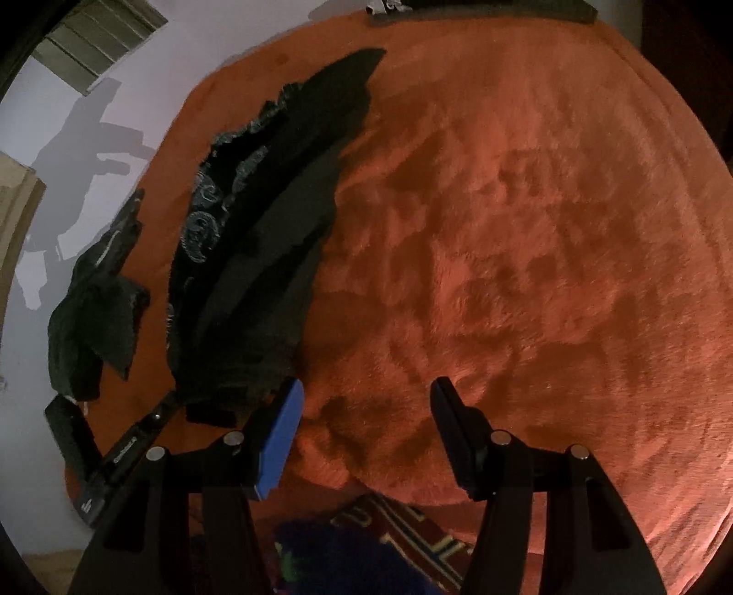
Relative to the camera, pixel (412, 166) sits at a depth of 0.24 m.
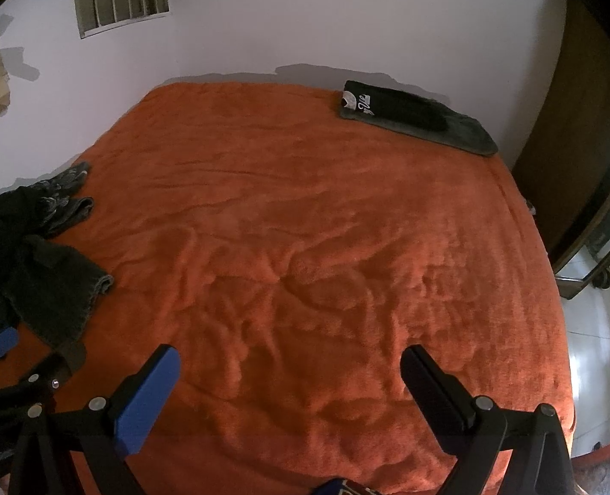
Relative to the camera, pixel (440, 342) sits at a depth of 0.33 m.
